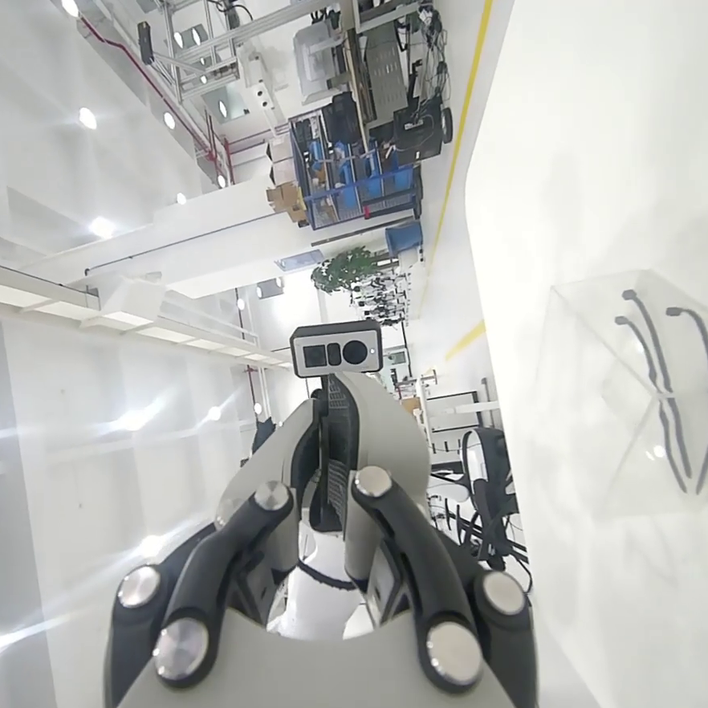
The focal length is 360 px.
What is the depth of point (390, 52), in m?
3.292
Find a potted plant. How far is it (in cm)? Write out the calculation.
Pixel: (352, 266)
Edges: (315, 284), (374, 256)
Span in the image = √((374 − 315)² + (284 − 256)²) = 65 px
Real span ≈ 109.9 cm
Depth = focal length × real span / span in the image = 360 × 109.9 / 65 = 608.7 cm
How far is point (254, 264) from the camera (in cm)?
572.0
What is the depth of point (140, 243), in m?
5.504
